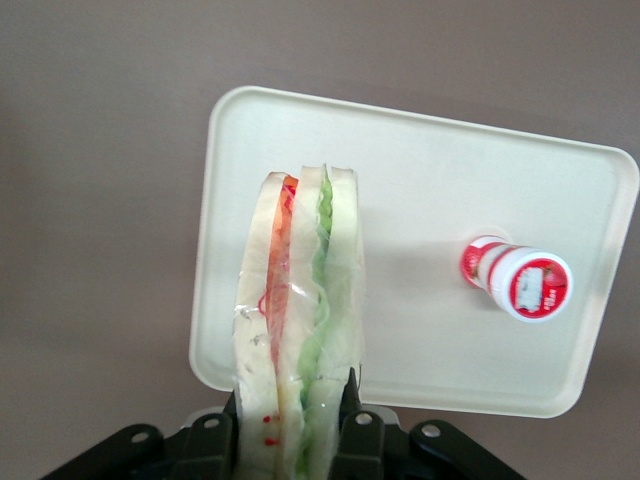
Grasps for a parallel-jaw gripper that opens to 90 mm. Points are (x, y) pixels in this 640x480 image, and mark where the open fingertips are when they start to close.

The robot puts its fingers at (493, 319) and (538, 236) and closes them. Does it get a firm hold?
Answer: Yes

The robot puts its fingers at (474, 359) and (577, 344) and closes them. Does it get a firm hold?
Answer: No

